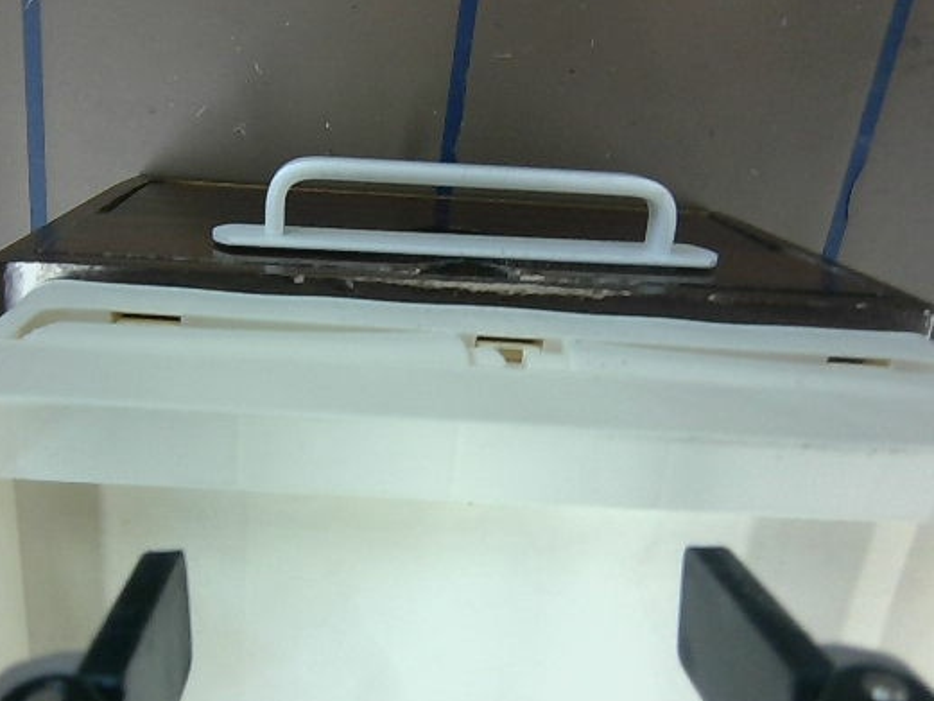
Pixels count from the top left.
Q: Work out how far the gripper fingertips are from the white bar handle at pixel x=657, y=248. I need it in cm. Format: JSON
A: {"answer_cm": 22.4}
